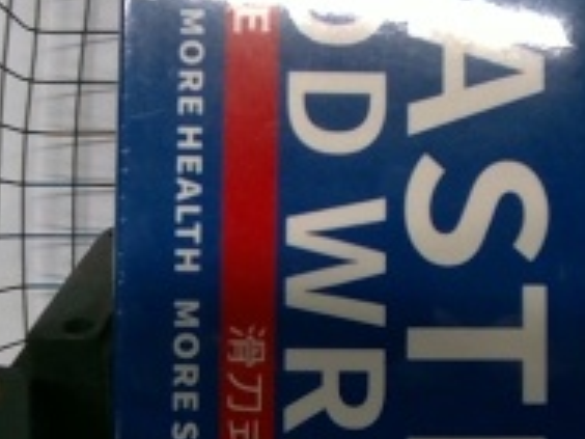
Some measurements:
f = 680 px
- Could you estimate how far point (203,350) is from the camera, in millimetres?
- Its depth is about 57 mm.
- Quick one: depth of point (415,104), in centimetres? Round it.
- Roughly 6 cm from the viewpoint.
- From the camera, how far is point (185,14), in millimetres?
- Depth: 58 mm.
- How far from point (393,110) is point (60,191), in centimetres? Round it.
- 14 cm
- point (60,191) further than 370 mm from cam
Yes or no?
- no
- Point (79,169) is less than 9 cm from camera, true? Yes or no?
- no
